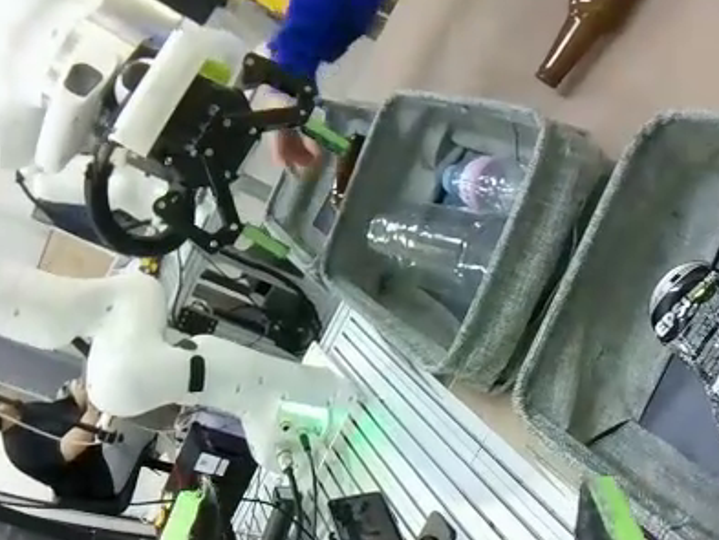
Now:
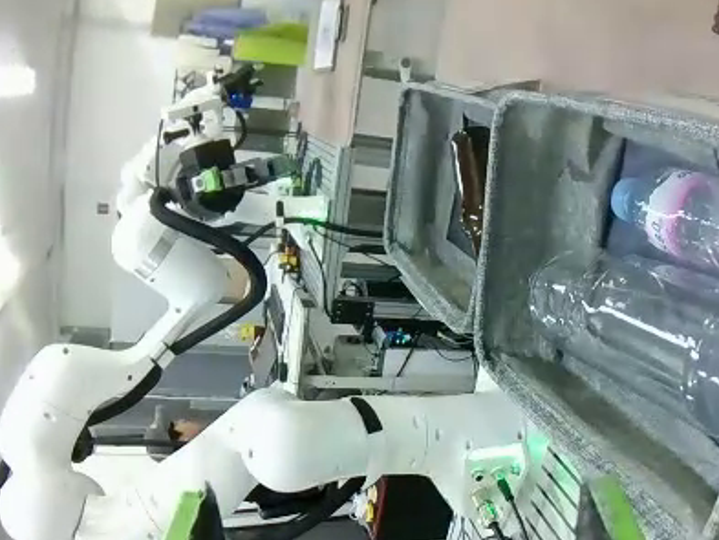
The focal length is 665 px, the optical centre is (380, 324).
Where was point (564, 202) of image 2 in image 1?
[412, 183]
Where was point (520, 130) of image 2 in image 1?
[395, 122]
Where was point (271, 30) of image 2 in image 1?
hidden
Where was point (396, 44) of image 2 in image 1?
hidden
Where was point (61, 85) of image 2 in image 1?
out of view
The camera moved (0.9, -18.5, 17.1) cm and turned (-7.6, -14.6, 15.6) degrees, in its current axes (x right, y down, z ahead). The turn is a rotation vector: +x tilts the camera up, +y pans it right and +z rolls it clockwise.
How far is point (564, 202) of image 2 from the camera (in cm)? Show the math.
Match in image 1: (412, 183)
Lens distortion: small
With the camera's turn undone = (412, 183) rotated by (7.6, 14.6, -15.6) degrees = (535, 53)
Shift in y = 53 - 202 = -149 px
Pixels from centre = 53 - 324 = -271 px
Depth = (focal length * move down - pixels from centre * move ahead) / shift = (665 * (-18.5) - (-271) * 17.1) / (-149) = (-12302.5 - (-4634.1)) / (-149) = -7668.4 / (-149) = 51.5 cm
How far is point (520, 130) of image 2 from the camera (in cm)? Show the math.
Match in image 1: (395, 122)
Lens distortion: too large to triangulate
Estimated depth ~ 48.3 cm
